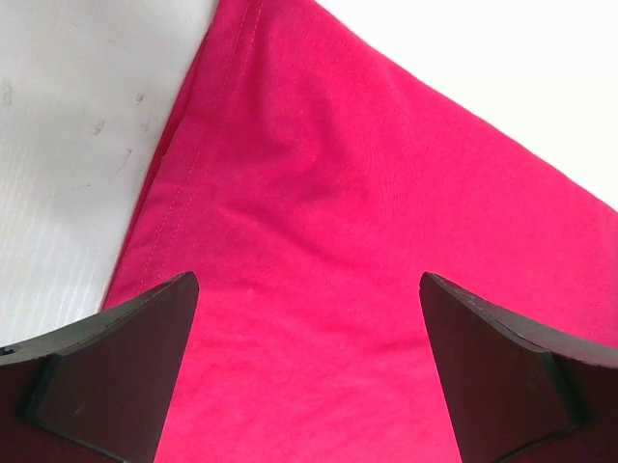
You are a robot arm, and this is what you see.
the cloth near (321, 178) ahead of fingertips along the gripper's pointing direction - 3.0 inches
